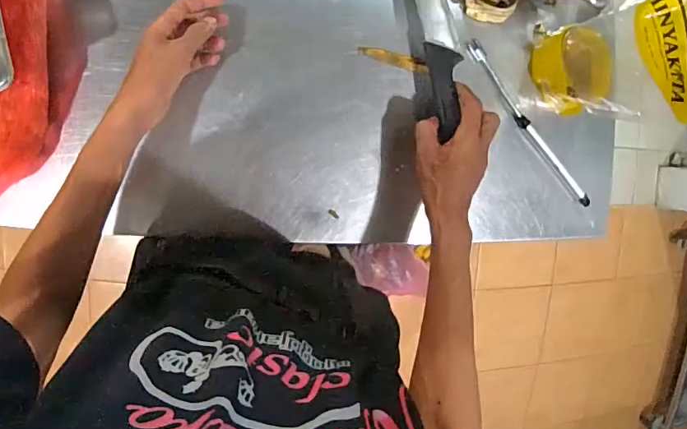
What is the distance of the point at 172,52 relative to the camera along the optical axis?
0.420m

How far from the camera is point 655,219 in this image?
1.639 meters

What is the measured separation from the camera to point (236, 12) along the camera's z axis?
52.1 cm

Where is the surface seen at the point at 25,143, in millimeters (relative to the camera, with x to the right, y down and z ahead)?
(-337, -68, 458)

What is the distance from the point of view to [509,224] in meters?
0.609

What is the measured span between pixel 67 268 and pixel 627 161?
1.772 metres

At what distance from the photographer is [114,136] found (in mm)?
401

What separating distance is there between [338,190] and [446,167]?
0.433ft

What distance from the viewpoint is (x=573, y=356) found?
5.307 ft

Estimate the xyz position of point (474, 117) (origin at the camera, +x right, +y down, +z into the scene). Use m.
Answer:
(0.139, -0.100, 0.513)

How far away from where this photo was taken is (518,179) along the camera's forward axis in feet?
1.982

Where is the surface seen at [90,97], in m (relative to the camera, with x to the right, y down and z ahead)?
(-0.287, -0.128, 0.512)

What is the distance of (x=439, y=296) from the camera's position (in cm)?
47.5

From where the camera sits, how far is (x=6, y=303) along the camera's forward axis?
0.339m
